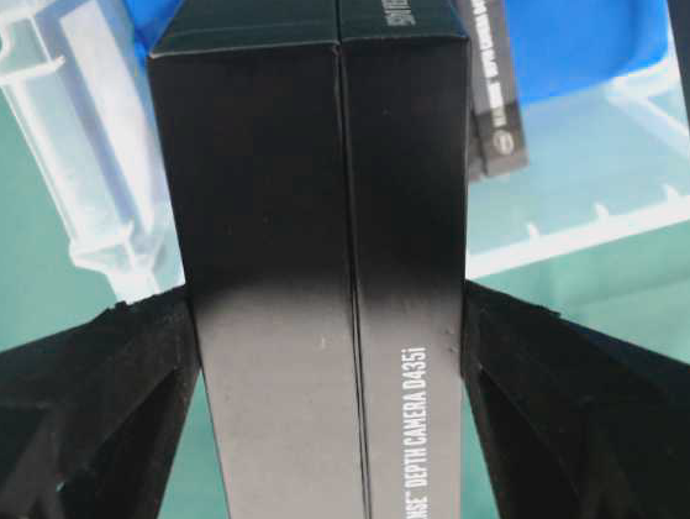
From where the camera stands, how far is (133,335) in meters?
0.122

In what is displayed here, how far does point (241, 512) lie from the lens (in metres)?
0.172

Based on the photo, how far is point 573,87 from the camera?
0.465 meters

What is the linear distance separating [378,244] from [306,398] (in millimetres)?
38

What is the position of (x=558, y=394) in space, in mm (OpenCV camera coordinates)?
(28, 18, 105)

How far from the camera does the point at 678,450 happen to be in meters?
0.089

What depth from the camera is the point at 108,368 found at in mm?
109

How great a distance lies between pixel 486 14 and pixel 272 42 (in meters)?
0.263

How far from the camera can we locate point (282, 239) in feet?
0.455

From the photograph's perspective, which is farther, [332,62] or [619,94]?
[619,94]

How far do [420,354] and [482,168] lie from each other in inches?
9.21

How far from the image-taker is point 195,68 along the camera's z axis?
121mm

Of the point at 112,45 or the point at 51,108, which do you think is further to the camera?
the point at 112,45

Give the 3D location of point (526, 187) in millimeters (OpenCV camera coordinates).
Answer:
(88, -35, 383)

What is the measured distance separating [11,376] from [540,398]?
0.239 feet

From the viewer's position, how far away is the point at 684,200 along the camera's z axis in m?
0.358

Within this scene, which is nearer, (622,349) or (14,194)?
(622,349)

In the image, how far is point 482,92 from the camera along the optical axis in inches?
14.40

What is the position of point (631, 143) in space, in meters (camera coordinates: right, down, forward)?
(0.146, -0.059, 0.407)

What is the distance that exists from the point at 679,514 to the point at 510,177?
31.5 centimetres

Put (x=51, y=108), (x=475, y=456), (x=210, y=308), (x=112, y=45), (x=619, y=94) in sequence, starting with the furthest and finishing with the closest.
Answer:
1. (x=475, y=456)
2. (x=619, y=94)
3. (x=112, y=45)
4. (x=51, y=108)
5. (x=210, y=308)

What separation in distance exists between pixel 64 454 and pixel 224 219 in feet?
0.175

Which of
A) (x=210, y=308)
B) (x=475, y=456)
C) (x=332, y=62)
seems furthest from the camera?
(x=475, y=456)
